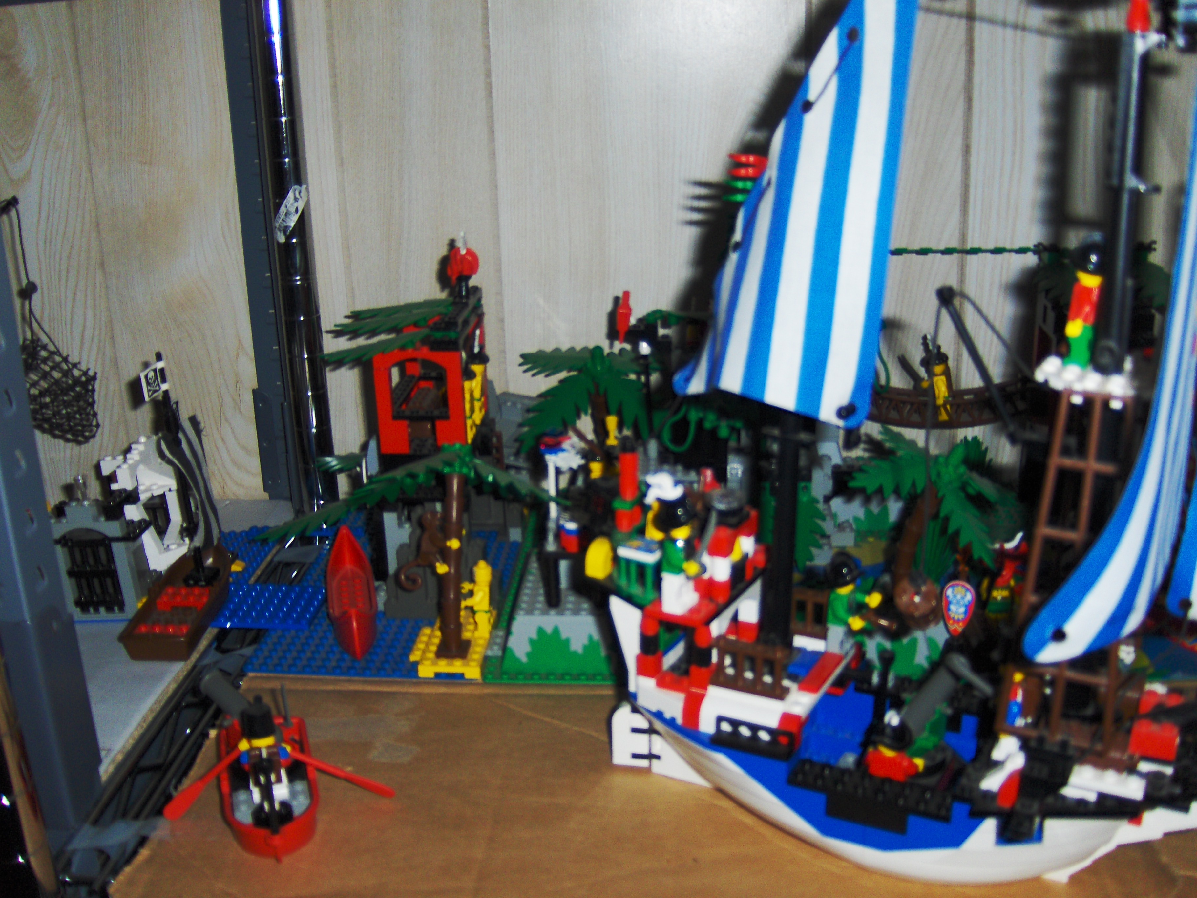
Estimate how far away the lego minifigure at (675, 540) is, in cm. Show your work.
Edge pixels: (661, 470), (682, 613)
True size ≈ 5.5 cm
Apparent size = √((682 − 661)² + (613 − 470)²) = 145 px
Focal length ≈ 1210 px
Distance from the camera = focal length × true size ÷ apparent size = 1210 × 5.5 ÷ 145 = 45.9 cm
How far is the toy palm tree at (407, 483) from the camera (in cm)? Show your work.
Edge pixels: (259, 538), (553, 493)
True size ≈ 15.6 cm
Apparent size = √((553 − 259)² + (538 − 493)²) = 297 px
Distance from the camera = focal length × true size ÷ apparent size = 1210 × 15.6 ÷ 297 = 63.6 cm
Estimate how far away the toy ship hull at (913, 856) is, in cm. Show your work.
Edge pixels: (645, 712), (1119, 826)
True size ≈ 20.4 cm
Apparent size = √((1119 − 645)² + (826 − 712)²) = 488 px
Distance from the camera = focal length × true size ÷ apparent size = 1210 × 20.4 ÷ 488 = 50.6 cm
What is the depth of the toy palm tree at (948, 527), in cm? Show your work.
Edge pixels: (850, 486), (1002, 486)
True size ≈ 8.0 cm
Apparent size = 1002 − 850 = 152 px
Distance from the camera = focal length × true size ÷ apparent size = 1210 × 8.0 ÷ 152 = 63.7 cm
